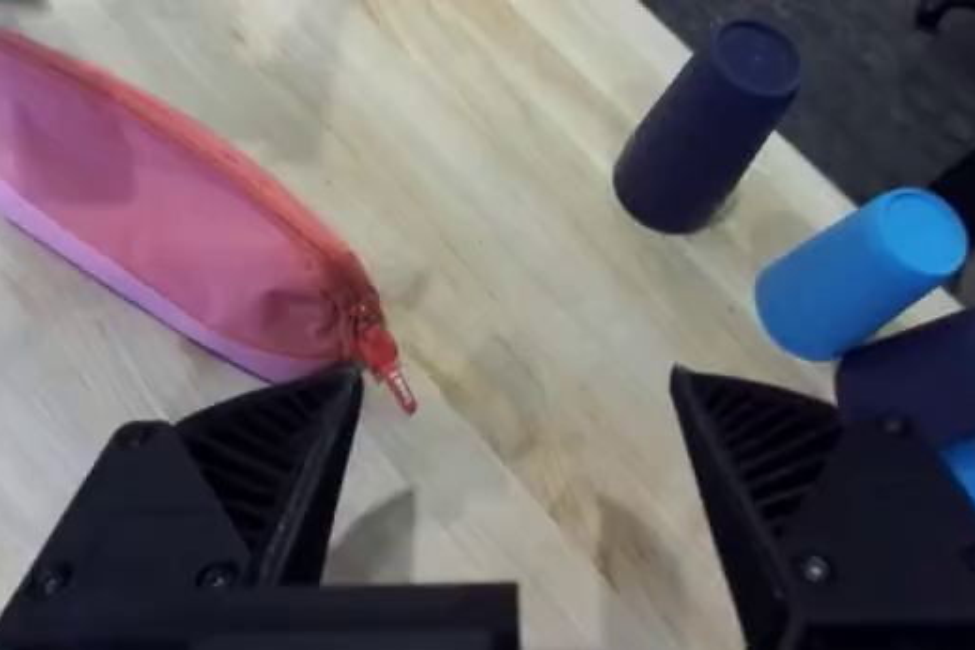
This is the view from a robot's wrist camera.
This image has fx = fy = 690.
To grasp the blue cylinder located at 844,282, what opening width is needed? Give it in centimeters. 6.1
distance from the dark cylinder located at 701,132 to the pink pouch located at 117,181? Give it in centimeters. 29.3
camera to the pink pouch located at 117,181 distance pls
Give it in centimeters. 31.5
